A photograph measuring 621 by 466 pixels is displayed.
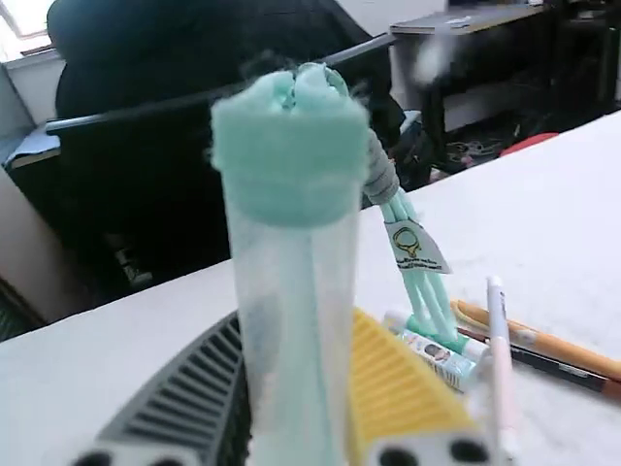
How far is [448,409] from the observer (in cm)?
9.0

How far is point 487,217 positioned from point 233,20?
1.549 feet

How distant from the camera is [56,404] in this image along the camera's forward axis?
39.0cm

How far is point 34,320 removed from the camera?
0.960m

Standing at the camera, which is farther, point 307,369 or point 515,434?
point 515,434

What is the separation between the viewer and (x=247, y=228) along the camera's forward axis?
9.0 centimetres

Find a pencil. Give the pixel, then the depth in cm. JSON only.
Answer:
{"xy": [524, 340], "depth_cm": 30.7}

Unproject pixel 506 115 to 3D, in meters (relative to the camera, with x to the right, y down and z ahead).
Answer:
(1.051, -0.647, 2.351)

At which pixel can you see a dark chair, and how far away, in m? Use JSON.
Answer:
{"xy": [176, 116], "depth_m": 0.519}

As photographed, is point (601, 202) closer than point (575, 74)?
Yes

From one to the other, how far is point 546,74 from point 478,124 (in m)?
0.380

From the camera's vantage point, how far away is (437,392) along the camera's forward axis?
0.094 metres

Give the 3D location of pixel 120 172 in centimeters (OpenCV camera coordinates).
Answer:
(-24.2, -8.1, 56.1)

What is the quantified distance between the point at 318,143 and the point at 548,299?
1.098 feet

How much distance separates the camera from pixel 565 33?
184.3 cm

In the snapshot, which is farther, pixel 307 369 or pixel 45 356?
pixel 45 356

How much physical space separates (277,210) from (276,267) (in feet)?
0.044

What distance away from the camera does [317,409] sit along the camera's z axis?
104mm

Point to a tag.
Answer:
(412, 244)

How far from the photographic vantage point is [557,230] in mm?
425

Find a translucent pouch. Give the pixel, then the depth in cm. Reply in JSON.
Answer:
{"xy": [292, 292], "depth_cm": 9.3}
